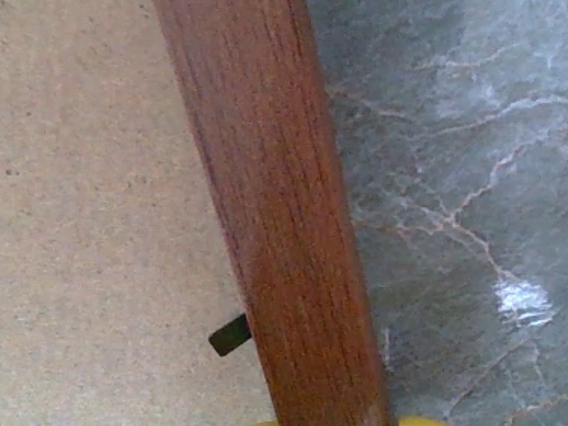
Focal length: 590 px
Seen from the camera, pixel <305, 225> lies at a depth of 0.08 m.
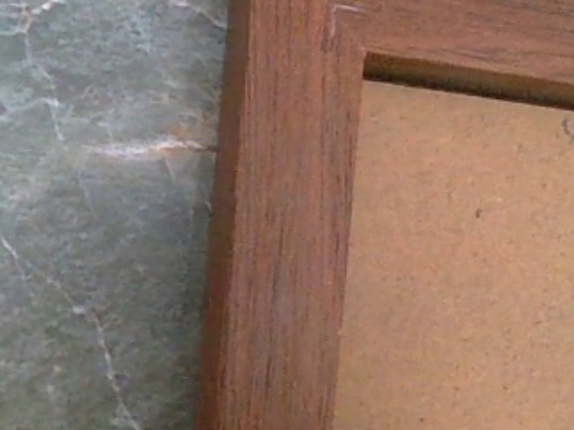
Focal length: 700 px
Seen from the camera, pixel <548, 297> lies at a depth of 0.11 m.
